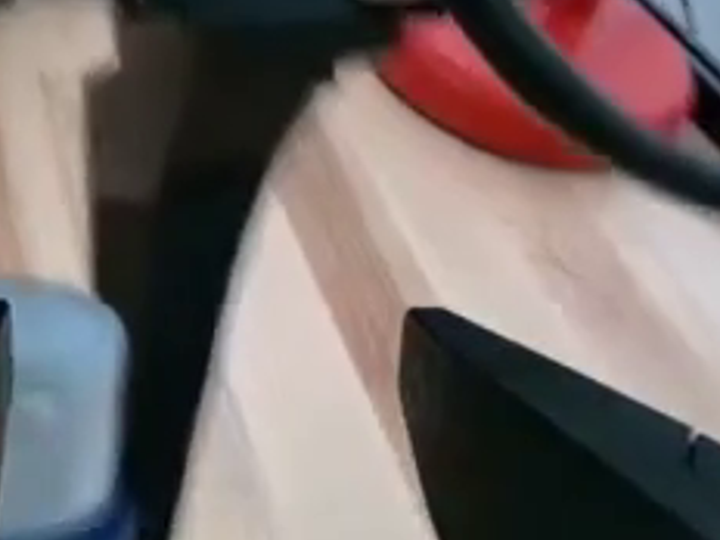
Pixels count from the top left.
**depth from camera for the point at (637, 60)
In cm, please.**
Depth: 49.3 cm.

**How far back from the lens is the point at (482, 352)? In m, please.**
It's 0.098 m away.

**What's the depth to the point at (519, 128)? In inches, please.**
Depth: 17.5 in.

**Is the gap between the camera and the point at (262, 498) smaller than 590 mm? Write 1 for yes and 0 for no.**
1

